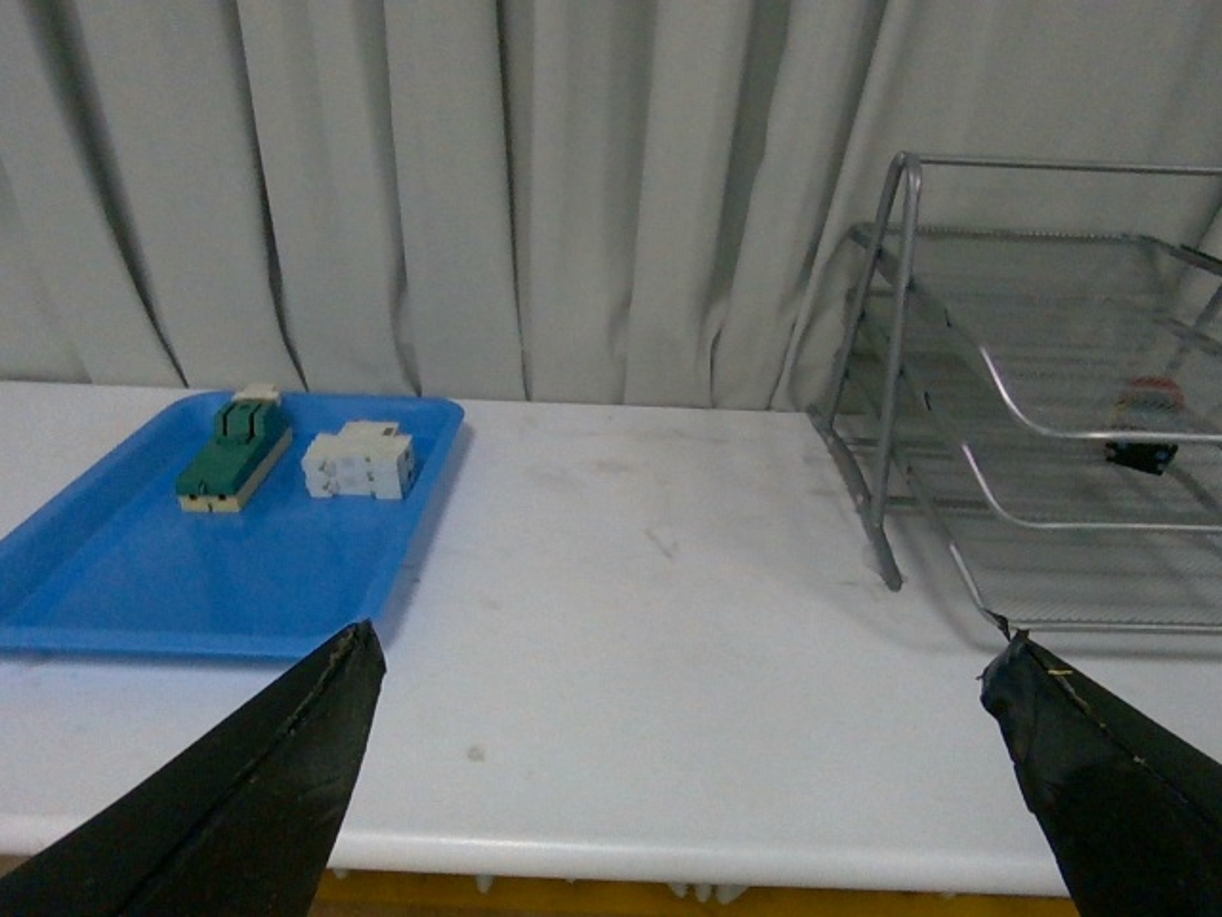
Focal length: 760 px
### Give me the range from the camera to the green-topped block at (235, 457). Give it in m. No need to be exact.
0.59 m

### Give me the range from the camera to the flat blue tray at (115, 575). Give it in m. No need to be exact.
0.52 m

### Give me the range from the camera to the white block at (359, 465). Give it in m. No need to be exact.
0.59 m

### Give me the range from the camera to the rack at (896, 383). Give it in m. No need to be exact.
0.53 m

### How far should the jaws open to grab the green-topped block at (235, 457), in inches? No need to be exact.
2 in

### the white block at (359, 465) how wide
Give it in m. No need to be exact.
0.08 m

